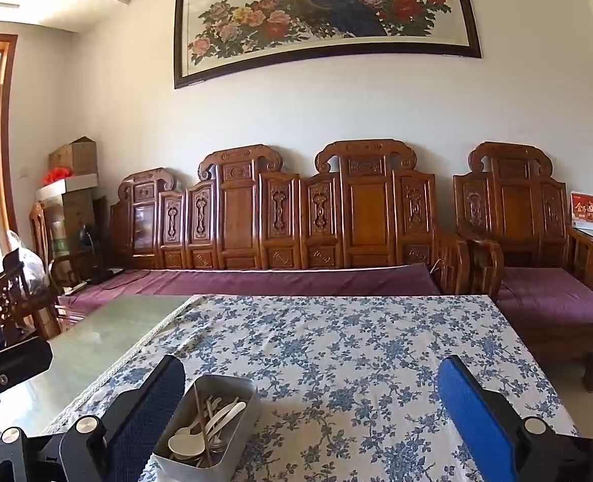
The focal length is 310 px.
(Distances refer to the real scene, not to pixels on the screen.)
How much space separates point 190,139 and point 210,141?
0.508 ft

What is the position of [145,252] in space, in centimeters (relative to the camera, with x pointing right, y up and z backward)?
(-100.5, -5.9, -191.3)

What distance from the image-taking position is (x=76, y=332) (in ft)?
2.704

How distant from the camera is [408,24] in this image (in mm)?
1336

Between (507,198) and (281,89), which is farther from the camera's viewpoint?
(281,89)

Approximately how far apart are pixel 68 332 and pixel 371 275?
1278 mm

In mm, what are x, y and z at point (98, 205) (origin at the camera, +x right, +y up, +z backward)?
(-1506, 302, -2038)

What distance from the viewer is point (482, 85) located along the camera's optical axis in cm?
132.5

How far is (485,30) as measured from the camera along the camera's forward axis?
1.235 meters

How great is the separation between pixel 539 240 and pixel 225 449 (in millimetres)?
1688

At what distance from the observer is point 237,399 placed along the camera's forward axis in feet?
1.704

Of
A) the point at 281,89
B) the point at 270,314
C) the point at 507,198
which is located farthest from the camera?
the point at 281,89

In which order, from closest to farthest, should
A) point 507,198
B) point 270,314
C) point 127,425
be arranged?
point 127,425, point 270,314, point 507,198

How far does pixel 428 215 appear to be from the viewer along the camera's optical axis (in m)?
1.470

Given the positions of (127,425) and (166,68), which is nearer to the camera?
(127,425)

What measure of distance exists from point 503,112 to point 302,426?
1740mm

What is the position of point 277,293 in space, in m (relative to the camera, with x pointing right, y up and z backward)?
(-0.079, -0.221, -1.313)

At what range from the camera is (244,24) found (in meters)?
1.546

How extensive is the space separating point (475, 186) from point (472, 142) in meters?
0.243

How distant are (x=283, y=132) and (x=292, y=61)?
1.408 feet

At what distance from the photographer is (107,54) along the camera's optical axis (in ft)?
5.962

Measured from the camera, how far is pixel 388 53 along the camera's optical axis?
56.13 inches

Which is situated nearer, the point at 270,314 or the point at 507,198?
the point at 270,314
